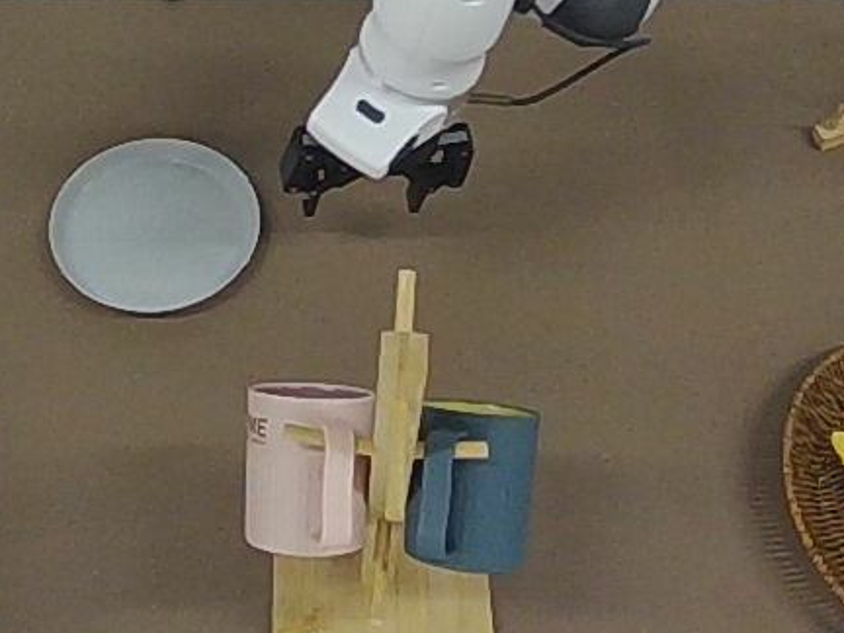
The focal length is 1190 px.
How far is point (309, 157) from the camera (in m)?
0.917
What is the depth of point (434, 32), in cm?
75.4
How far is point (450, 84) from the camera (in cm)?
80.6
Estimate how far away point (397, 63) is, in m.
0.797
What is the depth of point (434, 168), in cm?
98.8
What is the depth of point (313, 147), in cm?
91.4
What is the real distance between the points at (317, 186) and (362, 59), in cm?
16.2
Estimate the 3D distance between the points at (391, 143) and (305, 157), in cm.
12.1
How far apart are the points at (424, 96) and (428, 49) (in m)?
0.050
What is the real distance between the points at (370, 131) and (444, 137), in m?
0.145
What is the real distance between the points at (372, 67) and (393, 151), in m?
0.059
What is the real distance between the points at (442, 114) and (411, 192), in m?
0.199
